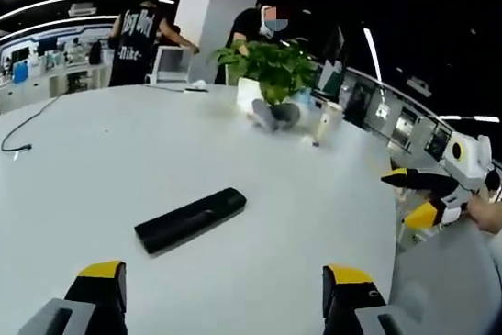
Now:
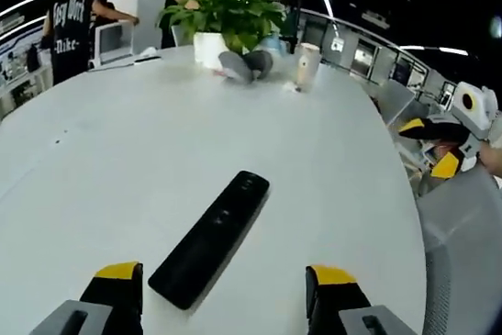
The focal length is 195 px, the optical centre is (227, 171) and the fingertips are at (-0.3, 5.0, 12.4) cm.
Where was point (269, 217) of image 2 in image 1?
[237, 224]
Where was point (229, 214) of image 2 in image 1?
[212, 212]
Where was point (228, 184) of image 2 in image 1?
[215, 193]
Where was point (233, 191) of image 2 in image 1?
[217, 198]
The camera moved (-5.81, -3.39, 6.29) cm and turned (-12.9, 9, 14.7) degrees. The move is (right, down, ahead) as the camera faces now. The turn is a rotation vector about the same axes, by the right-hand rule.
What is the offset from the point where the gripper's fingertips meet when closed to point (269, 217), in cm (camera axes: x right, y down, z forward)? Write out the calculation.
In image 1: (237, 224)
Lens distortion: small
With the camera's turn undone = (237, 224) rotated by (12.9, -9, -14.7) degrees = (214, 179)
Disparity in x = 214 - 269 = -55 px
Pixels from centre = 214 - 227 = -13 px
Depth = (focal length · move right - pixels from centre · move ahead) / disparity = (195 · (-5.81) - (-13) · 6.29) / (-55) = (-1132.95 - (-81.77)) / (-55) = -1051.18 / (-55) = 19.1 cm
Right of the camera ≈ 4.2 cm
Down from the camera ≈ 4.7 cm
From the fingertips = (right, down, depth) - fingertips = (4.2, 4.7, 19.1) - (-0.3, 5.0, 12.4) = (4.5, -0.3, 6.7) cm
Is that point where the fingertips would close? no
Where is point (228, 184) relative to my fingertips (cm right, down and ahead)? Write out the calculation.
In image 1: (215, 193)
Lens distortion: small
With the camera's turn undone = (215, 193) rotated by (12.9, -9, -14.7) degrees = (184, 156)
Disparity in x = 184 - 228 = -44 px
Pixels from centre = 184 - 227 = -43 px
Depth = (focal length · move right - pixels from centre · move ahead) / disparity = (195 · (-5.81) - (-43) · 6.29) / (-44) = (-1132.95 - (-270.47)) / (-44) = -862.48 / (-44) = 19.6 cm
Right of the camera = (x - centre x) · depth / focal length = (228 - 227) · 19.6 / 195 = 0.1 cm
Down from the camera = (y - centre y) · depth / focal length = (184 - 171) · 19.6 / 195 = 1.3 cm
From the fingertips = (right, down, depth) - fingertips = (0.1, 1.3, 19.6) - (-0.3, 5.0, 12.4) = (0.4, -3.7, 7.2) cm
Is that point where the fingertips would close? no
